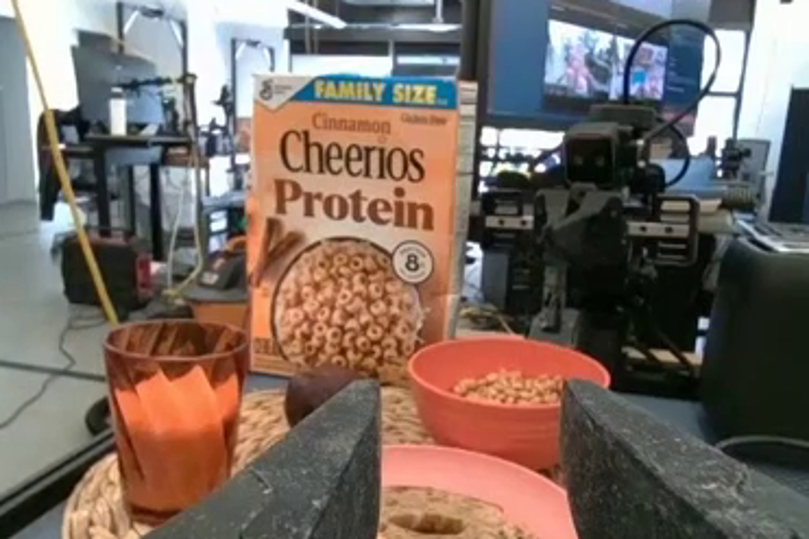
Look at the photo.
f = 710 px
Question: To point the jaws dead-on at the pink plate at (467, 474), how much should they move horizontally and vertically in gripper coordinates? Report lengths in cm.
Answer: Aligning the claw with the pink plate at (467, 474) in the gripper frame takes 2.5 cm to the right and 21.8 cm down.

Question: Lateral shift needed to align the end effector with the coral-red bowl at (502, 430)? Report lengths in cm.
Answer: The left/right gap between the gripper fingers and the coral-red bowl at (502, 430) measures 5.0 cm to the right.

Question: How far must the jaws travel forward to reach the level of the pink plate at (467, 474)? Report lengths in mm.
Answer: Along where the gripper points, the separation between its tips and the pink plate at (467, 474) is 311 mm.

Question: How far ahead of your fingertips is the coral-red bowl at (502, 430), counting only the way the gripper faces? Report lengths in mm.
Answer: Only counting the approach direction, the coral-red bowl at (502, 430) is forward of the fingertip plane by 330 mm.

